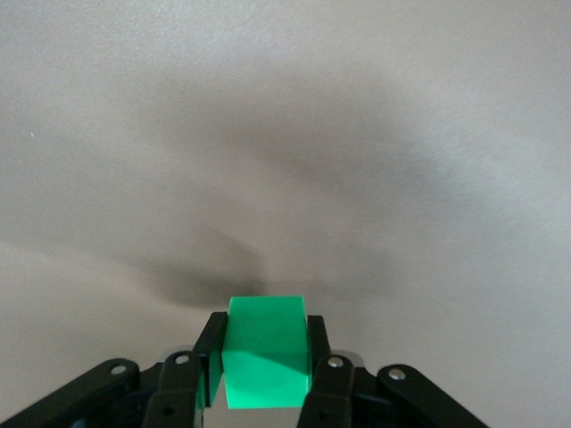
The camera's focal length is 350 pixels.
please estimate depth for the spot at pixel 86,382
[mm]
Roughly 102 mm.
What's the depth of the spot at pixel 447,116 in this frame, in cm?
Roughly 15.6 cm.
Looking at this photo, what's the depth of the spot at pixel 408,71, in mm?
Roughly 148 mm.
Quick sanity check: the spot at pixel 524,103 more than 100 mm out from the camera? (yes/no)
Yes.
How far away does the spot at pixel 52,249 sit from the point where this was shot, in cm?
Roughly 17.2 cm.
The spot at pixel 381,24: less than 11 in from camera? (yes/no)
Yes.
